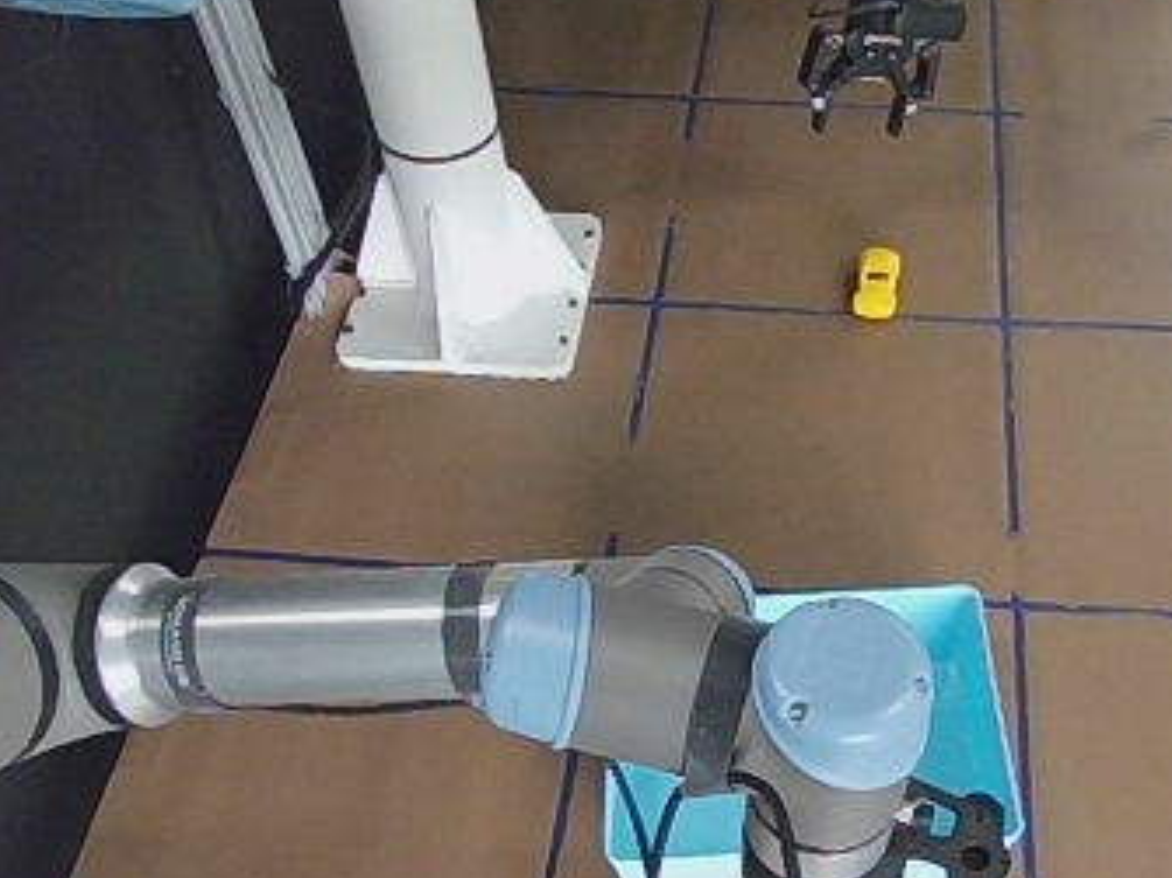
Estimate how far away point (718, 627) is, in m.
0.559
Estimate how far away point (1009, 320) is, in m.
1.462
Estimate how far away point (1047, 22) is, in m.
1.824
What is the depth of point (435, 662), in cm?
69.3
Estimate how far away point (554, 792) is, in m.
1.120
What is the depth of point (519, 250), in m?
1.419
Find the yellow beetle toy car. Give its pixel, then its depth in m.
(879, 267), 1.464 m
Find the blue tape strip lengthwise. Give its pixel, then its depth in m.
(998, 106), 1.708 m
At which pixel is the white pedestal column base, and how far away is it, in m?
(460, 260), 1.371 m
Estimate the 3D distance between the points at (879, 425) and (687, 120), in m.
0.590
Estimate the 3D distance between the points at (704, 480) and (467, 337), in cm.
33.0
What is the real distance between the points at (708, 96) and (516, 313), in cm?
48.5
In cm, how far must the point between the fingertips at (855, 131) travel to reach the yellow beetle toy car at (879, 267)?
14.9
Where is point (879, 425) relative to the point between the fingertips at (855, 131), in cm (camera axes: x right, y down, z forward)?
2.5, 32.0, -2.0
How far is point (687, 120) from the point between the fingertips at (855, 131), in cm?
37.7
